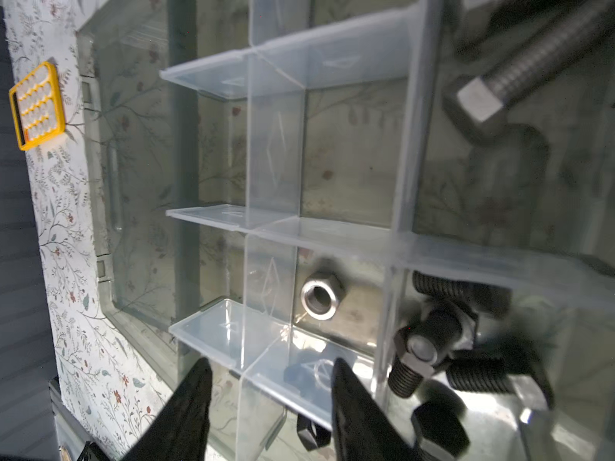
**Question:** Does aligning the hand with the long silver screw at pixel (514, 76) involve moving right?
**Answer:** yes

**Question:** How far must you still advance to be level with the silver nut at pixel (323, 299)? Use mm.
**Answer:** about 63 mm

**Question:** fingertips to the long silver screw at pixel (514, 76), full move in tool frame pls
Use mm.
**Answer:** right: 90 mm, then up: 91 mm, then forward: 44 mm

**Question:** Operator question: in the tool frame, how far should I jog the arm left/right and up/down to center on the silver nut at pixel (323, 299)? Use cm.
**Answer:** right: 3.4 cm, then down: 2.4 cm

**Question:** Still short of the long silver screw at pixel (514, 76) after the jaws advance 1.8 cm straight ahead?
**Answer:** yes

